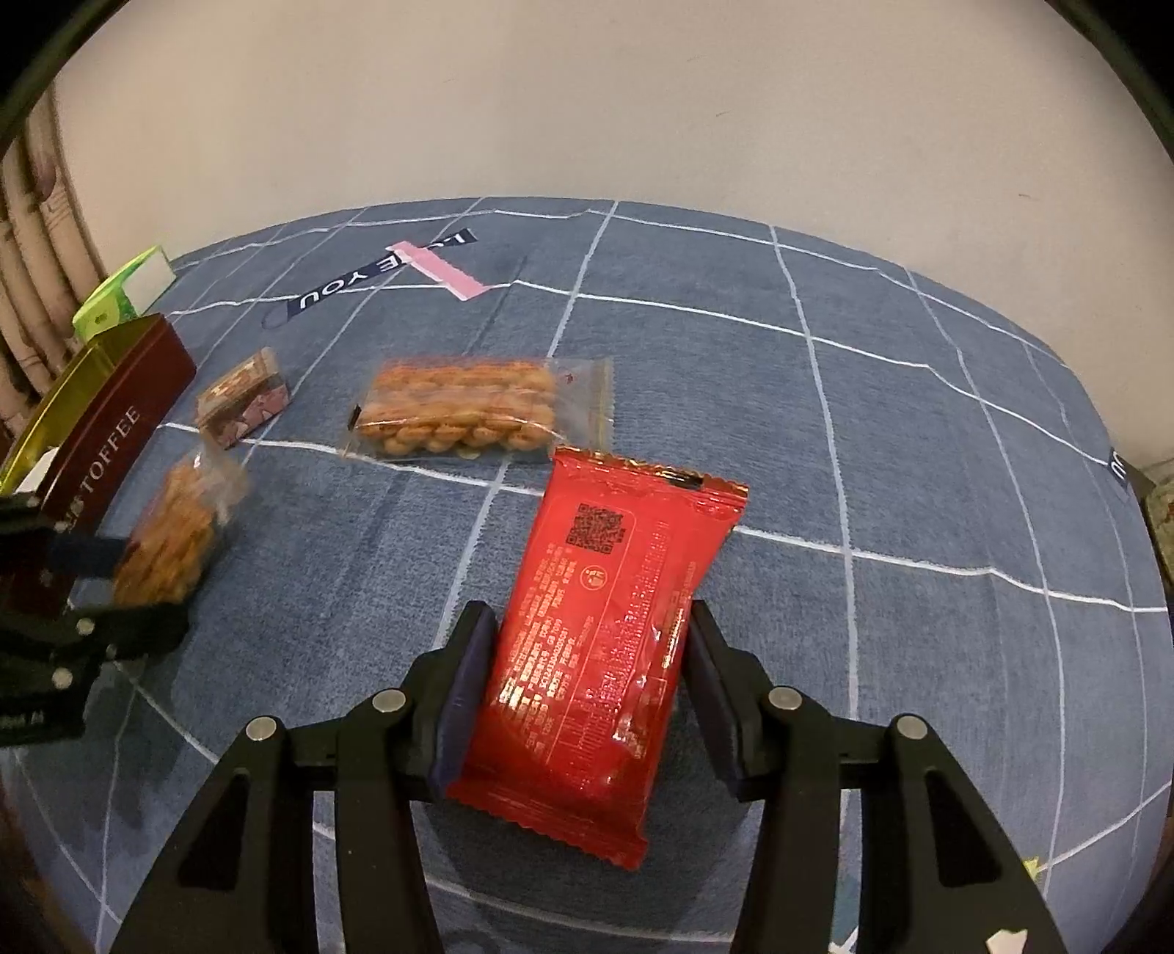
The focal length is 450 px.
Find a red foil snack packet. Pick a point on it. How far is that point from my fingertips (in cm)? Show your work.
Where the fingertips would meet: pixel (588, 625), depth ≈ 12.9 cm
Red foil snack packet: pixel (564, 753), depth ≈ 9.1 cm
Ahead = object depth − fingertip depth = 9.1 − 12.9 = -3.8 cm
Right of the fingertips ≈ -0.6 cm
Down from the fingertips ≈ 2.1 cm
Total distance = √(ahead² + right² + down²) = √((-3.8)² + (-0.6)² + 2.1²) = 4.4 cm
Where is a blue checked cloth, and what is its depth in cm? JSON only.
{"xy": [939, 548], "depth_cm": 13.7}
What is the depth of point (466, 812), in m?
0.10
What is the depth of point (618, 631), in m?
0.11
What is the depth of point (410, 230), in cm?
29.3
